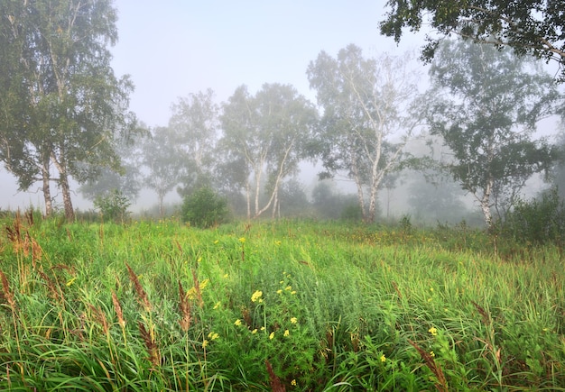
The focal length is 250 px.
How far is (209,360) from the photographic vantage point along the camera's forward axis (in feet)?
6.13

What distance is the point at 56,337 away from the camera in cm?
207

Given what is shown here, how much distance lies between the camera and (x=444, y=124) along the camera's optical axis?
16297 mm

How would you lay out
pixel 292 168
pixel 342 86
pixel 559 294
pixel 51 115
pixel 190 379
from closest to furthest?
pixel 190 379, pixel 559 294, pixel 51 115, pixel 342 86, pixel 292 168

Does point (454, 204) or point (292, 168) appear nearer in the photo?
point (292, 168)

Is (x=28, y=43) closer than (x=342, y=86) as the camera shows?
Yes

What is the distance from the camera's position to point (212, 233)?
21.7 feet

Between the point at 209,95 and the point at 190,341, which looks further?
the point at 209,95

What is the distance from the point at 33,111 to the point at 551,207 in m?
22.7

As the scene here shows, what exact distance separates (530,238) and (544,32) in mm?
5725

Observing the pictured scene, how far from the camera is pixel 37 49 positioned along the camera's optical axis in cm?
1509

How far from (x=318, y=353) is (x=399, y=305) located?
127cm

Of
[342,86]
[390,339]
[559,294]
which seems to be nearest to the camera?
[390,339]

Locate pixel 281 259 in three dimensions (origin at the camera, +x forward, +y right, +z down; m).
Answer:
(3.83, -0.02, 0.96)

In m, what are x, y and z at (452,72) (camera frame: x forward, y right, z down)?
(16.56, 11.20, -8.14)

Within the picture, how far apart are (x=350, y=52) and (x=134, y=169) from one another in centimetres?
3248

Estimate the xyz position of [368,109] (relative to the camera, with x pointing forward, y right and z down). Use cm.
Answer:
(2084, 714, -718)

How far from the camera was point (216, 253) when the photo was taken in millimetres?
4148

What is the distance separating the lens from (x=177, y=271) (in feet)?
10.8

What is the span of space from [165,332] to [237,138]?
24679 mm

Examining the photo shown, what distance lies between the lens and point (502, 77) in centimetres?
1516

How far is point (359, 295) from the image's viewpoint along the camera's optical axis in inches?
103

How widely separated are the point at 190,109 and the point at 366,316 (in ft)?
106
